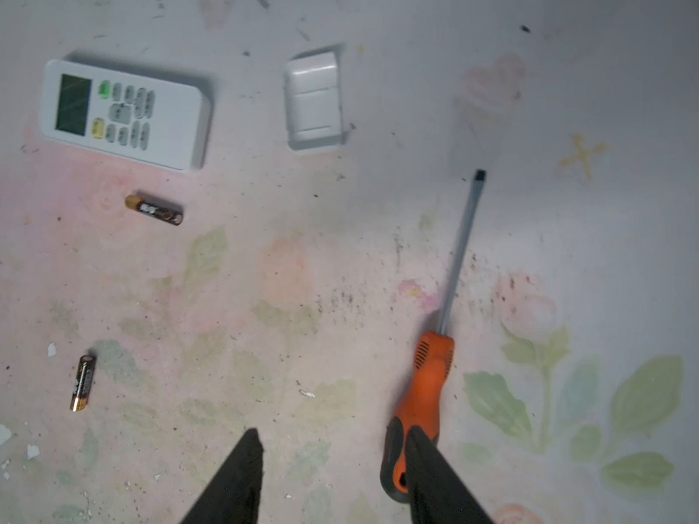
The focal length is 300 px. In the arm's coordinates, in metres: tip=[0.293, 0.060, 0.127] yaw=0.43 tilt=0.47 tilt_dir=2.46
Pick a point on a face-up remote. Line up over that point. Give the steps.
Face-up remote: at (110, 112)
Going straight down, the gripper lands at: (361, 341)
Offset right in the image ≈ -0.177 m
Offset up in the image ≈ 0.152 m
Image right, in the arm's axes = (cos(yaw), sin(yaw)) = (cos(0.43), sin(0.43)) = (0.909, 0.417)
Image up, in the arm's axes = (-sin(yaw), cos(yaw)) = (-0.417, 0.909)
Move = offset right × image right + offset up × image up = -0.177 × (0.909, 0.417) + 0.152 × (-0.417, 0.909) = (-0.224, 0.064) m
New position = tip + move = (0.293, 0.060) + (-0.224, 0.064) = (0.069, 0.124) m
Distance to move = √((-0.224)² + 0.064²) = 0.233 m
Lined up already (within 0.02 m)? 0.233 ≥ 0.02, so no
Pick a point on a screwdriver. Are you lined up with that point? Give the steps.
Screwdriver: at (416, 411)
Going straight down, the gripper lands at: (361, 341)
Offset right in the image ≈ 0.036 m
Offset up in the image ≈ -0.034 m
Image right, in the arm's axes = (cos(yaw), sin(yaw)) = (cos(0.43), sin(0.43)) = (0.909, 0.417)
Image up, in the arm's axes = (-sin(yaw), cos(yaw)) = (-0.417, 0.909)
Move = offset right × image right + offset up × image up = 0.036 × (0.909, 0.417) + (-0.034) × (-0.417, 0.909) = (0.047, -0.016) m
New position = tip + move = (0.293, 0.060) + (0.047, -0.016) = (0.340, 0.044) m
Distance to move = √(0.047² + (-0.016)²) = 0.050 m
Lined up (within 0.02 m)? 0.050 ≥ 0.02, so no
